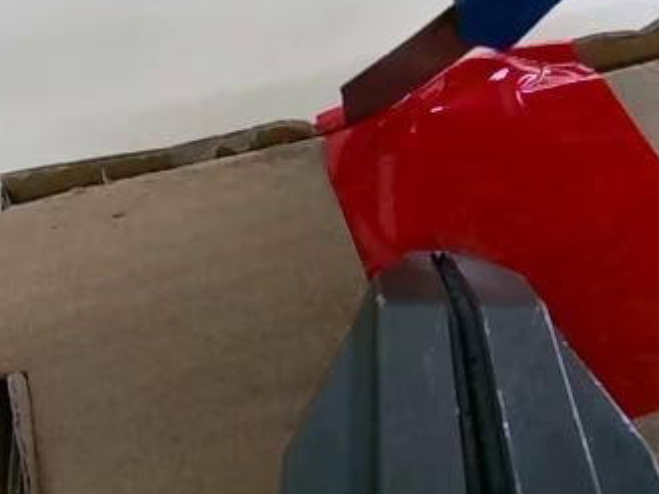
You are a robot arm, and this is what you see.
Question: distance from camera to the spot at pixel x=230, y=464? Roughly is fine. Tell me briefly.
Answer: It's about 92 mm away.

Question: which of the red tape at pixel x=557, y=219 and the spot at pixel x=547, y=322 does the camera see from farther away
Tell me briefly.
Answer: That's the red tape at pixel x=557, y=219.

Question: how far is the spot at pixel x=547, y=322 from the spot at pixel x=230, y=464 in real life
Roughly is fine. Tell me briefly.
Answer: Roughly 42 mm.

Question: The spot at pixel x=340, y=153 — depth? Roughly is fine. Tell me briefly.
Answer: It's 118 mm away.

